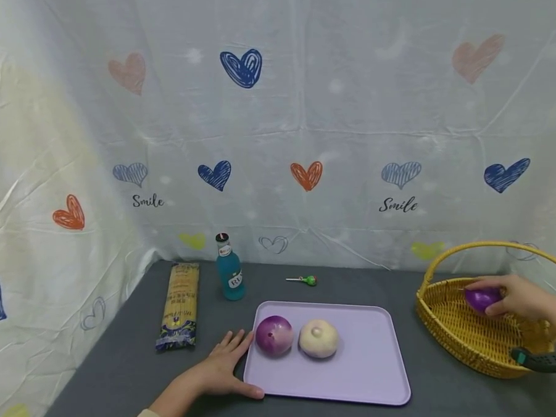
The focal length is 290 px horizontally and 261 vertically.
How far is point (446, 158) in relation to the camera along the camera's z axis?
0.600m

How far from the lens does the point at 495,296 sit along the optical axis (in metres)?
0.582

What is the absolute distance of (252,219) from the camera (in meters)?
0.750

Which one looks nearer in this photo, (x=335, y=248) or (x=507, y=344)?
(x=507, y=344)

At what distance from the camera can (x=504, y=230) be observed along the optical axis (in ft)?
2.210

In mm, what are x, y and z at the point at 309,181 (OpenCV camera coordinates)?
(71, -69, 662)

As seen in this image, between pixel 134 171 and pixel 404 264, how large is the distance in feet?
2.400

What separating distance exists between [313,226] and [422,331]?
13.62 inches

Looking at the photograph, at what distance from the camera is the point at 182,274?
0.772 meters

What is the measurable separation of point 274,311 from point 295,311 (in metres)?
0.048

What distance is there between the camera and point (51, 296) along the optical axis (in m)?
0.533

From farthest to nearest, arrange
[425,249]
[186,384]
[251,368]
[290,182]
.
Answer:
[425,249], [290,182], [251,368], [186,384]

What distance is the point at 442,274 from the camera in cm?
77.9

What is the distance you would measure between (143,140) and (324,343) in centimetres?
60.3

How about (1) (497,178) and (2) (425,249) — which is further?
(2) (425,249)

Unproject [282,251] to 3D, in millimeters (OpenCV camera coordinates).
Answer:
(12, 133, 807)

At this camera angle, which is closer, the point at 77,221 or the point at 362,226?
the point at 77,221

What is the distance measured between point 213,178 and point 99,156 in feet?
0.826

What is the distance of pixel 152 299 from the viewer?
2.392 ft

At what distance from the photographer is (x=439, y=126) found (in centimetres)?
56.0

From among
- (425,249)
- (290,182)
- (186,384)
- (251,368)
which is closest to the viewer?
(186,384)

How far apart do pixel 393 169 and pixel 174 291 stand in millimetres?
603

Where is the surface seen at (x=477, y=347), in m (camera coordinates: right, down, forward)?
(0.393, 0.303, 0.575)
